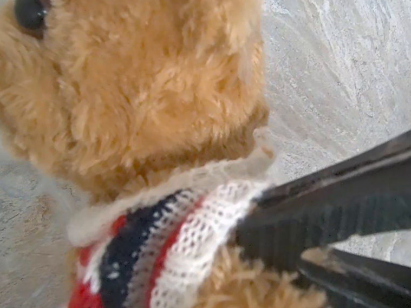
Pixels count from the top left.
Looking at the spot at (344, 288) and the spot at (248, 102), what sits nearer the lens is the spot at (344, 288).
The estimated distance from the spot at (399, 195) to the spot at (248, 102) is 6.1 cm.
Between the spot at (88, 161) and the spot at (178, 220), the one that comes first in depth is the spot at (178, 220).
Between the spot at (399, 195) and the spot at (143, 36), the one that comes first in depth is the spot at (399, 195).
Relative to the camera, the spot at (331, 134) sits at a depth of 34.2 cm.
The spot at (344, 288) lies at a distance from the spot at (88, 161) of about 8.4 cm.
